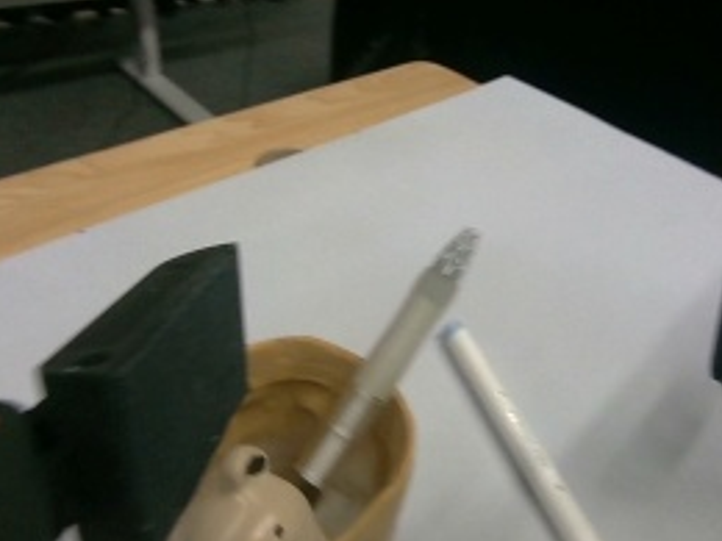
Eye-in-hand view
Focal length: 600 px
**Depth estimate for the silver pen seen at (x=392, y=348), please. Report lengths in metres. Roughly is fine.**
Around 0.17 metres

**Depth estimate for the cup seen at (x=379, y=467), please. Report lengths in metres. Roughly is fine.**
Around 0.19 metres

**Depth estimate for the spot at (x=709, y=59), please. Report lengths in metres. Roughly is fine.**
Around 0.88 metres

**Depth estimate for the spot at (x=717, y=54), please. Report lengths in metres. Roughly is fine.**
Around 0.87 metres

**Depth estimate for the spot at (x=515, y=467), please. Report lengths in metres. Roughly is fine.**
Around 0.25 metres

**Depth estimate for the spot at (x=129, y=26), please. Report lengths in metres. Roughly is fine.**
Around 2.02 metres

